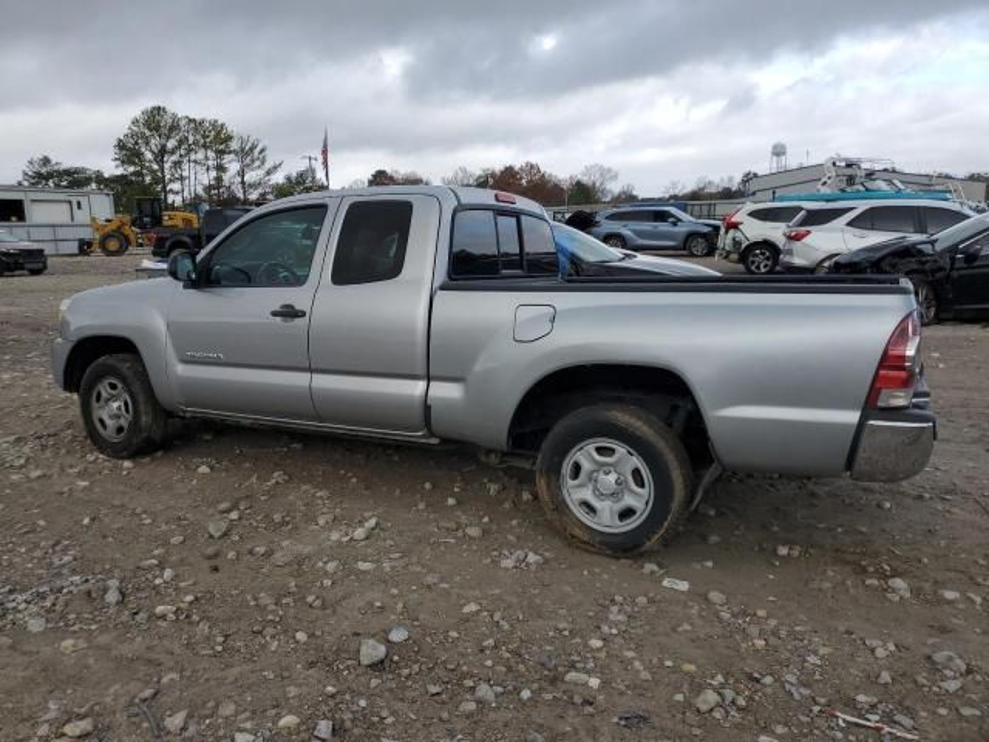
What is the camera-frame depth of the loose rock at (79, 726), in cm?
245.7
